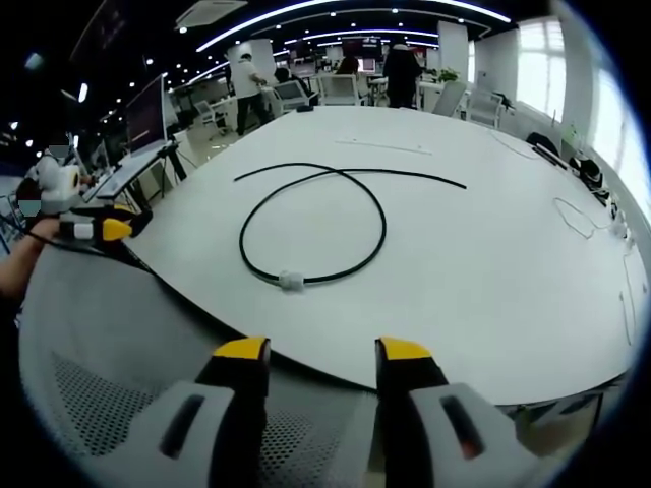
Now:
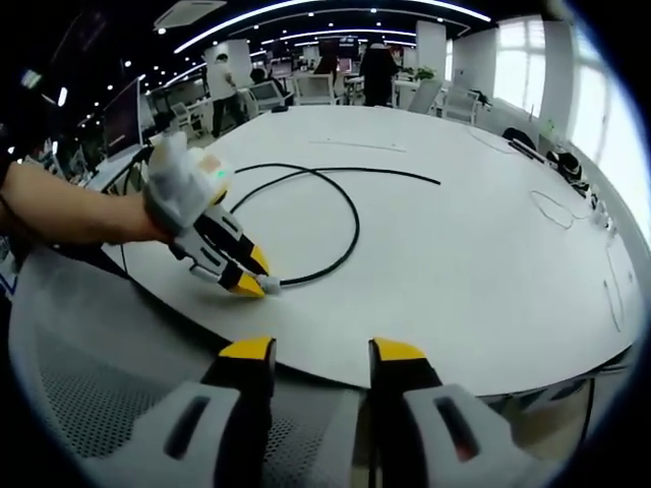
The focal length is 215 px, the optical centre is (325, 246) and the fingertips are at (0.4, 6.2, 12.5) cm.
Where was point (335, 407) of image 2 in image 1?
[352, 409]
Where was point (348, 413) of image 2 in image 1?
[365, 416]
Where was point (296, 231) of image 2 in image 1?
[321, 230]
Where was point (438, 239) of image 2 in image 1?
[462, 243]
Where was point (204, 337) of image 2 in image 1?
[225, 332]
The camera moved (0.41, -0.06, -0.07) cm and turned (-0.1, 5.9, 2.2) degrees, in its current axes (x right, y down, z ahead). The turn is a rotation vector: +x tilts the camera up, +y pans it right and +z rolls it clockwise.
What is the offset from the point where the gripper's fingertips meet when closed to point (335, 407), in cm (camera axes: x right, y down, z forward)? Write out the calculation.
In image 1: (352, 409)
Lens distortion: too large to triangulate
Estimated depth ≈ 15.8 cm
Right of the camera ≈ 0.9 cm
Down from the camera ≈ 15.0 cm
Offset = (right, down, depth) − fingertips = (0.9, 15.0, 15.8) − (0.4, 6.2, 12.5) = (0.5, 8.8, 3.3) cm
Between the fingers? no
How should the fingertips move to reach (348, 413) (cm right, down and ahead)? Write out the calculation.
In image 1: (365, 416)
Lens distortion: too large to triangulate
Estimated depth ≈ 15.2 cm
Right of the camera ≈ 2.1 cm
Down from the camera ≈ 15.3 cm
Offset = (right, down, depth) − fingertips = (2.1, 15.3, 15.2) − (0.4, 6.2, 12.5) = (1.7, 9.1, 2.7) cm
Between the fingers? no
